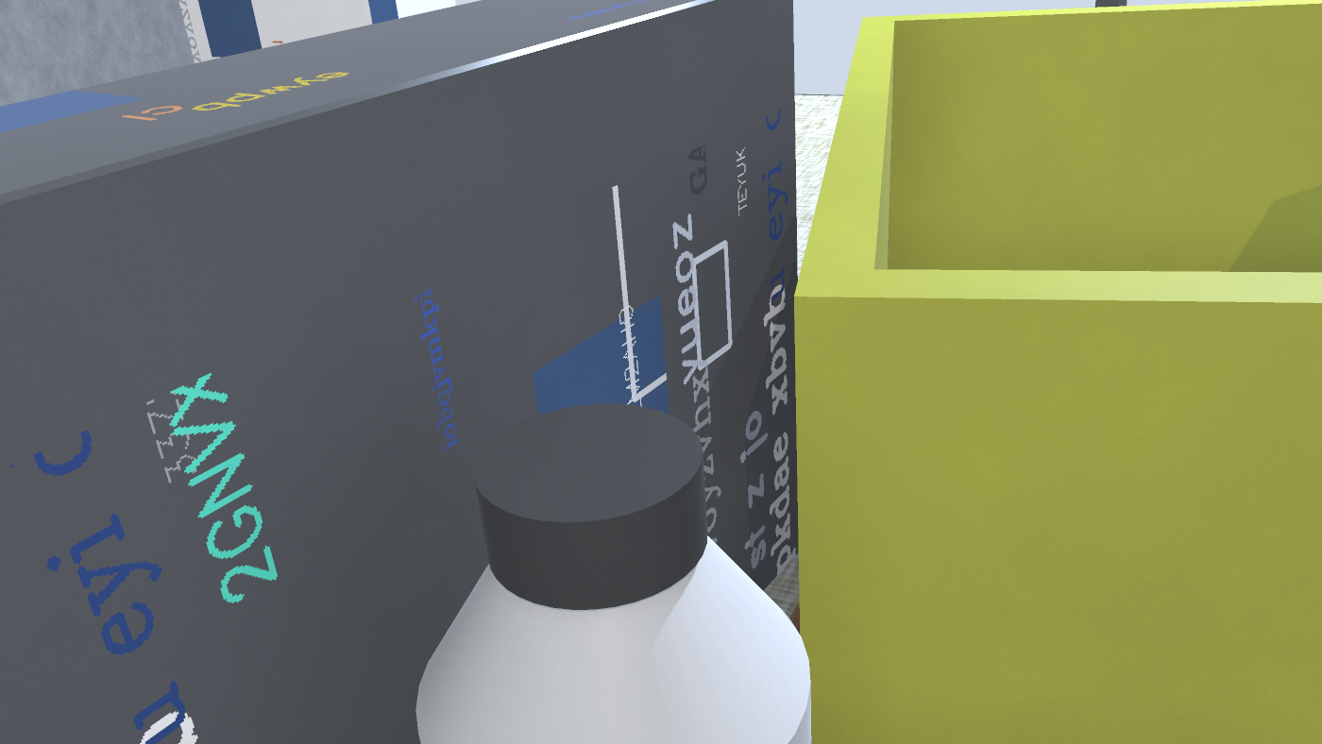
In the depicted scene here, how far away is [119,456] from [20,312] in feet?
0.073

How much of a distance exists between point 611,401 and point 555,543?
9.4 cm

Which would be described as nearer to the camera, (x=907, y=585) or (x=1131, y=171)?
(x=907, y=585)

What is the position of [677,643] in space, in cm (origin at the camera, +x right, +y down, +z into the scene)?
(0.2, 3.5, 13.8)

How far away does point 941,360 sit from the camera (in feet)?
0.602

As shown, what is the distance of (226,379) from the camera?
0.146 m

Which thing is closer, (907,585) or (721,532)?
(907,585)

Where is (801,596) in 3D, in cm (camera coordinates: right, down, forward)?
(2.7, 4.4, 21.2)

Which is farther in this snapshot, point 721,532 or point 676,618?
point 721,532

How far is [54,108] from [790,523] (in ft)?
0.697

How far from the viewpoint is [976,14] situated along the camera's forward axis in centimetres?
43.1

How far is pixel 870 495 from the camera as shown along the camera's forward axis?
7.81 inches

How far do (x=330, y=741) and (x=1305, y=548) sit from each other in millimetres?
167

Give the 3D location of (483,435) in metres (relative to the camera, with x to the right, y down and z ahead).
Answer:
(-0.032, 0.011, 0.192)

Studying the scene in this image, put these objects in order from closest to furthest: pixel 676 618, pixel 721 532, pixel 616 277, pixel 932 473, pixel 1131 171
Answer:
pixel 676 618
pixel 932 473
pixel 616 277
pixel 721 532
pixel 1131 171

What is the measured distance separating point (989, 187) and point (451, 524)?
1.090 feet

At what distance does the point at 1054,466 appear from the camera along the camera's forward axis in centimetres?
18.8

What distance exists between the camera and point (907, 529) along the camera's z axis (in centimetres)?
20.0

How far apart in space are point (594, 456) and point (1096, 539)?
102mm

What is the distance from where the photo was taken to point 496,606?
14.2cm

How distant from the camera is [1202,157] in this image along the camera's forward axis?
43.1cm

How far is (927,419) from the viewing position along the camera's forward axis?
189 mm

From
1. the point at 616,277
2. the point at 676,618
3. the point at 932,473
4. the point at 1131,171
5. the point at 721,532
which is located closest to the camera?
the point at 676,618
